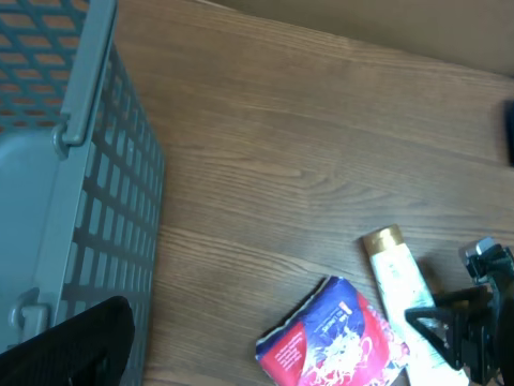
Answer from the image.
Tell me whether the grey basket at [65, 161] sits left of the fingers. Answer: yes
Measured only along the gripper's pointing direction, how far away from the fingertips is the grey basket at [65, 161]? Answer: approx. 12.5 centimetres
